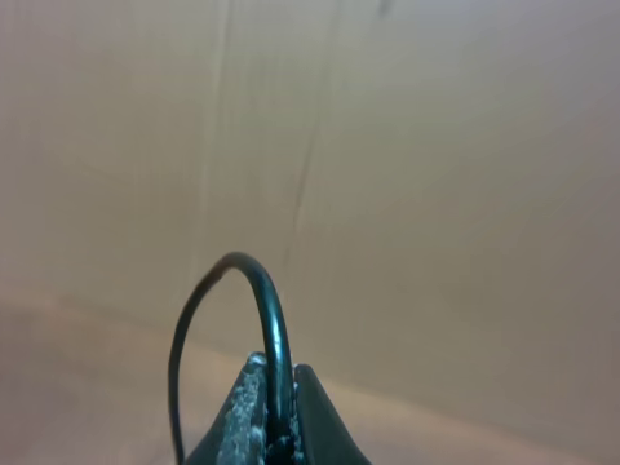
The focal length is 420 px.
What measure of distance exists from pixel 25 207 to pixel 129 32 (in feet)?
1.116

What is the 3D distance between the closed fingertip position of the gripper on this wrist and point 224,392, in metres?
0.544

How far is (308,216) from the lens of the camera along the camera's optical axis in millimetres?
565

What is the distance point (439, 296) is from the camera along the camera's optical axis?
56.9cm

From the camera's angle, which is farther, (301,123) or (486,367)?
(486,367)

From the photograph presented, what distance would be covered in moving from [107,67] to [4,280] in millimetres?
448

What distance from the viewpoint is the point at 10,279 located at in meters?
0.716

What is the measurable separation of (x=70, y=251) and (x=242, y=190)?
1.075 ft

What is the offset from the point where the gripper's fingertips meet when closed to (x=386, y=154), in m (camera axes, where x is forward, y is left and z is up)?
(0.420, -0.098, 0.129)

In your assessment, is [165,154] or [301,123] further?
[165,154]

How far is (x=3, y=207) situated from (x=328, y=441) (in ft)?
2.589

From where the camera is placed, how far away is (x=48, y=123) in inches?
23.30

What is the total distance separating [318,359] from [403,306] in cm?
16.1

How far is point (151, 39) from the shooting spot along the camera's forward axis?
524 mm

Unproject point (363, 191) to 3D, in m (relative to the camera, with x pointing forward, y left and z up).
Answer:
(0.537, -0.067, 0.052)

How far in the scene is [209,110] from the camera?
1.775 feet

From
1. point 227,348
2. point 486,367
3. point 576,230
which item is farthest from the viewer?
point 227,348

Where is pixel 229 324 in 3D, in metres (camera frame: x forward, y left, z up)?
(0.657, 0.128, -0.145)

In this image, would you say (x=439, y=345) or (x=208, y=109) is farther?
(x=439, y=345)

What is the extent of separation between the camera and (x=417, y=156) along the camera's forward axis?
50.9cm

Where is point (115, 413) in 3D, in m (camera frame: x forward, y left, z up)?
(0.526, 0.250, -0.233)

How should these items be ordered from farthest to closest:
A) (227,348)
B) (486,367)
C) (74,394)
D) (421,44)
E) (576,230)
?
(227,348)
(486,367)
(74,394)
(576,230)
(421,44)

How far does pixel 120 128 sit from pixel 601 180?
60.2 centimetres

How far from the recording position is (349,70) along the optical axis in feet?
1.612

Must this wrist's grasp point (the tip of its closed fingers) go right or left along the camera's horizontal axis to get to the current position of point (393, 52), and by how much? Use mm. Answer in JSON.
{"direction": "right", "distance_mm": 98}

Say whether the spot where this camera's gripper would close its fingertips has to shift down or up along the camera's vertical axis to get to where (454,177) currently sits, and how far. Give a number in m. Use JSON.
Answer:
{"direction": "up", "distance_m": 0.100}

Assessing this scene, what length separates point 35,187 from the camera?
0.636 m
